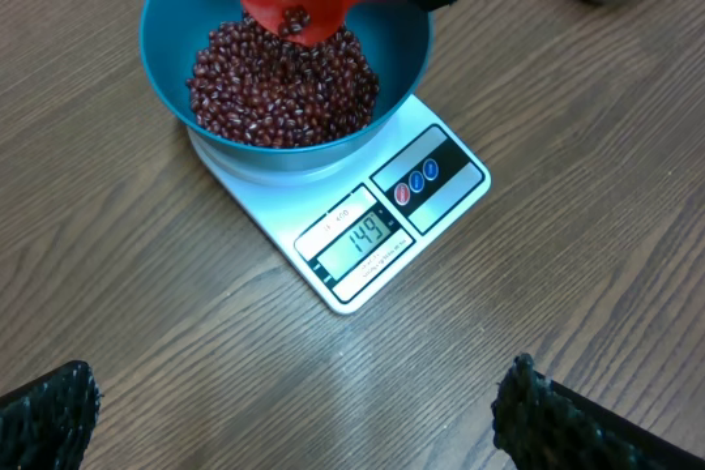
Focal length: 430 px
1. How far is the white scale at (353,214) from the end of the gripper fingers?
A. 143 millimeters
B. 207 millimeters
B
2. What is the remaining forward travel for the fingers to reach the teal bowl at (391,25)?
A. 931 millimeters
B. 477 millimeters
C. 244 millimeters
C
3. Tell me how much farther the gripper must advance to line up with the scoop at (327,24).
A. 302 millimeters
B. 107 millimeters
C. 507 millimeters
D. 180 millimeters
D
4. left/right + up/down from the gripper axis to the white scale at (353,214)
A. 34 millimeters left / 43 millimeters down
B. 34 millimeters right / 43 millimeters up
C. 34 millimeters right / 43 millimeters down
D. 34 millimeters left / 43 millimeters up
C
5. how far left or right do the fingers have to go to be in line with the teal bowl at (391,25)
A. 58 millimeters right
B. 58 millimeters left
A
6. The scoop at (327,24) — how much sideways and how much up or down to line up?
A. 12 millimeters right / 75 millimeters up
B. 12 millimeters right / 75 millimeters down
A
